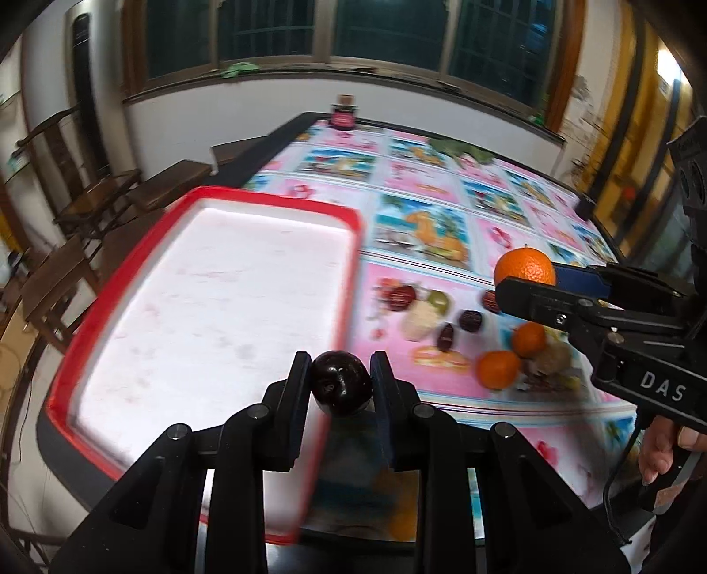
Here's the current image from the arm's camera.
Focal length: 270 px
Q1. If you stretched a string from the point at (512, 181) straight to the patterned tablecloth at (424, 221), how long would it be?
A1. 0.37 m.

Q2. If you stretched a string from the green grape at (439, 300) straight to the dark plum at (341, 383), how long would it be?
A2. 0.15 m.

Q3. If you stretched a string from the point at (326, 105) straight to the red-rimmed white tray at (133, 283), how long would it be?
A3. 1.36 m.

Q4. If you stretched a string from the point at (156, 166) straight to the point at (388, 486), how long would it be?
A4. 2.15 m.

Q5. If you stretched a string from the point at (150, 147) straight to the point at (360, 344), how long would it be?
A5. 2.04 m.

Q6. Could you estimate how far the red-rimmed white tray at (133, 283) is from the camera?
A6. 0.21 m.

